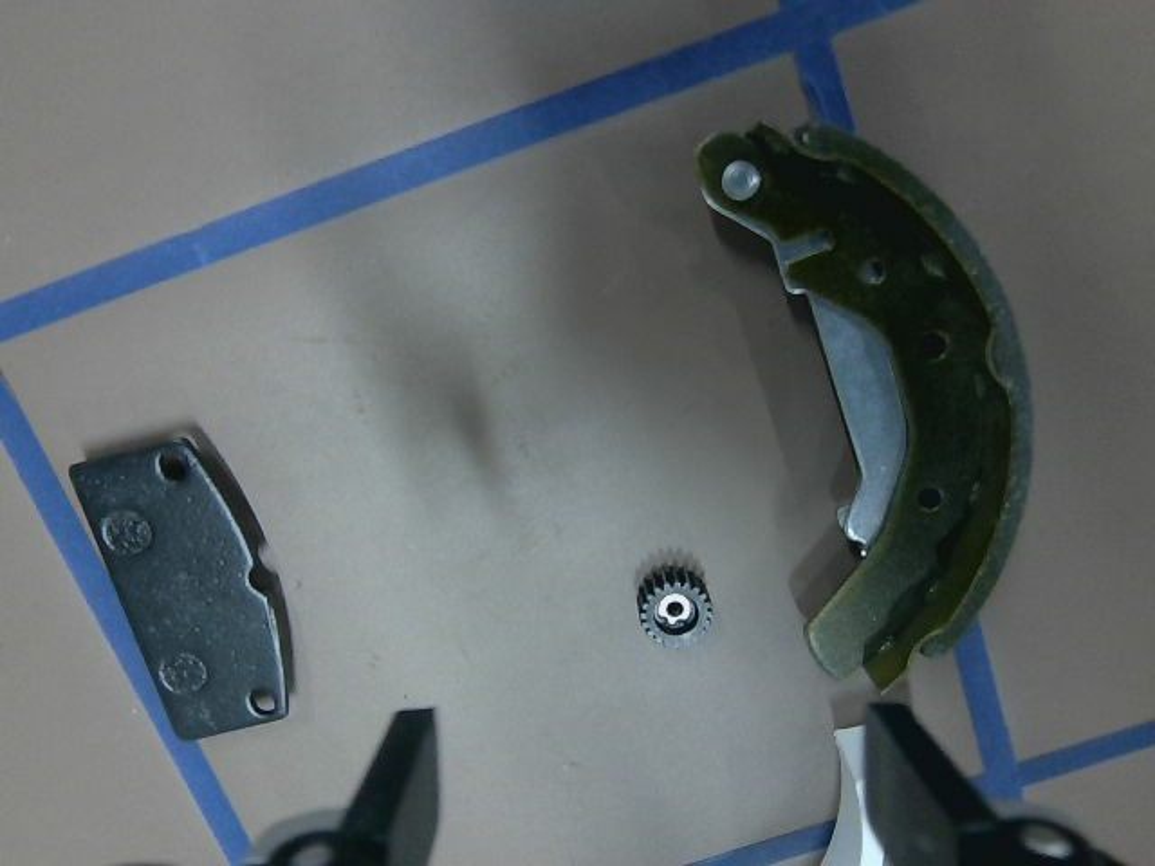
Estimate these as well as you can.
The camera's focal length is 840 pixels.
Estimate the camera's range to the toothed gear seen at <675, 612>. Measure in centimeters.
Estimated at 25 cm.

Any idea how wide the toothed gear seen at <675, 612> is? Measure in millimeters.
The toothed gear seen at <675, 612>: about 21 mm.

